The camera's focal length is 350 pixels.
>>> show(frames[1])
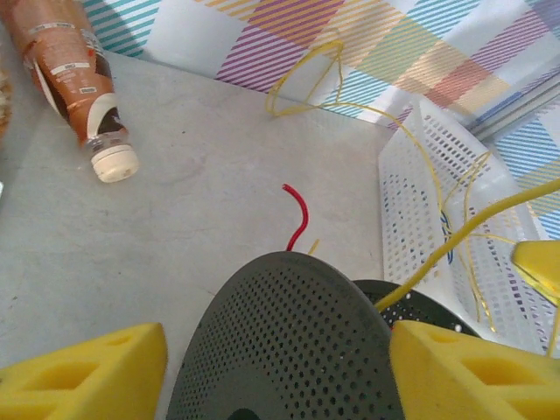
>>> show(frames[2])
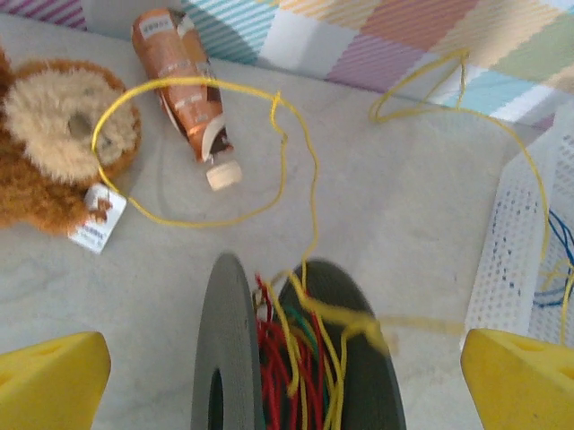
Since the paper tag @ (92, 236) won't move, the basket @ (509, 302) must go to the left in the image to meet it.
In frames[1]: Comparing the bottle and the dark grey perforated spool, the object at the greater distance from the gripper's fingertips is the bottle.
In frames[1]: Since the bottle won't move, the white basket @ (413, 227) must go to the left in the image to meet it.
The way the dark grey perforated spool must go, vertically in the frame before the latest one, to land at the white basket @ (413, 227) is up.
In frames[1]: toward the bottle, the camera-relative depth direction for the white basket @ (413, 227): closer
